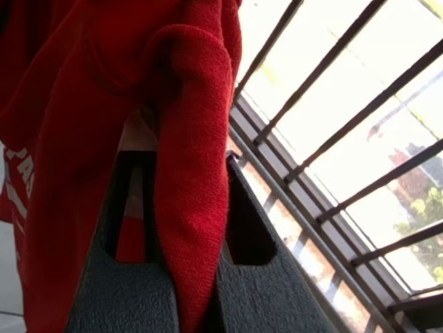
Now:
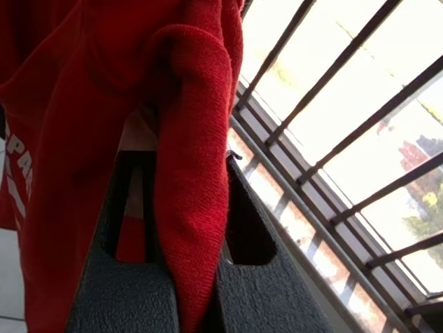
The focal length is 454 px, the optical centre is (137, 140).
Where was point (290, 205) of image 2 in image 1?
[277, 203]
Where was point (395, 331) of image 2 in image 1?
[378, 328]
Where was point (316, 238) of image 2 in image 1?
[303, 236]
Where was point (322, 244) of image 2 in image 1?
[308, 242]
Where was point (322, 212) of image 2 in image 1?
[309, 210]
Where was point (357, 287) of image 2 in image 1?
[342, 285]
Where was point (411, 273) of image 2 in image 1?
[394, 270]
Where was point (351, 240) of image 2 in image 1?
[337, 238]
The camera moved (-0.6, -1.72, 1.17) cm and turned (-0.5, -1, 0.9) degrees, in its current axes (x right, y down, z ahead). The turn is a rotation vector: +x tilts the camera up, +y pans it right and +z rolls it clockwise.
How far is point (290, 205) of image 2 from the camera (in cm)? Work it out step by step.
Match in image 1: (277, 203)
Lens distortion: small
Without the rotation = (277, 203) rotated by (0.5, 1, -0.9) degrees = (287, 197)
Parallax in y = 197 - 205 = -8 px, too small to triangulate
Estimated depth ~ 114.6 cm
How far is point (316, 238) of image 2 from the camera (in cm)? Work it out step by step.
Match in image 1: (303, 236)
Lens distortion: small
Without the rotation = (303, 236) rotated by (0.5, 1, -0.9) degrees = (313, 230)
Parallax in y = 230 - 238 = -8 px, too small to triangulate
Estimated depth ~ 111.6 cm
